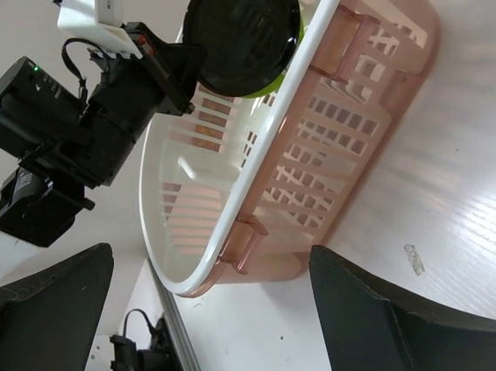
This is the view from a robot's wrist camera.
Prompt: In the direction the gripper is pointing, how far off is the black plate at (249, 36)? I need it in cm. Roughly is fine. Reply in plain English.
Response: The along-axis distance from the fingertips to the black plate works out to 34 centimeters.

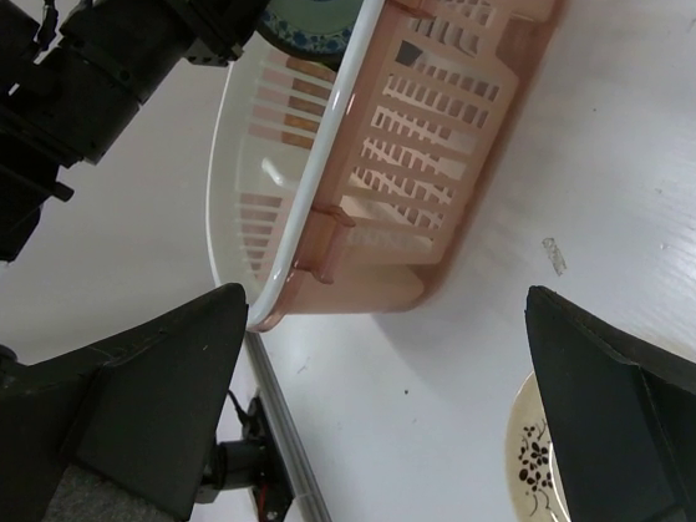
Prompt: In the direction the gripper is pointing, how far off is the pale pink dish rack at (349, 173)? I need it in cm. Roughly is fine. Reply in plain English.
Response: The along-axis distance from the fingertips to the pale pink dish rack works out to 16 centimeters.

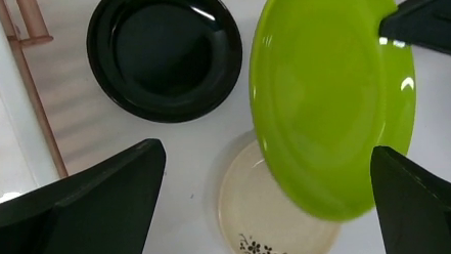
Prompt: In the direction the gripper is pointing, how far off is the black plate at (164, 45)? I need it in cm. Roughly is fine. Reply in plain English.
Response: The along-axis distance from the fingertips to the black plate at (164, 45) works out to 22 centimeters.

